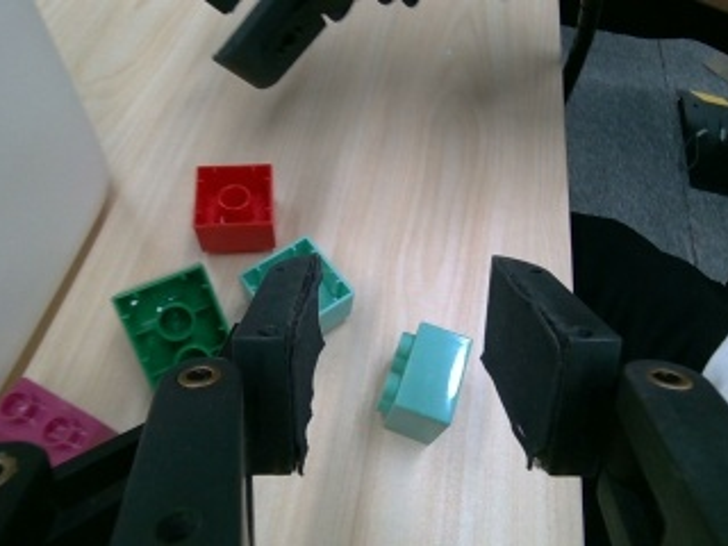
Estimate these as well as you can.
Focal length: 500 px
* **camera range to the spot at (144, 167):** 23.5 centimeters
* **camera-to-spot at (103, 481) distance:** 6.5 centimeters
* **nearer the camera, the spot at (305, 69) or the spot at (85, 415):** the spot at (85, 415)
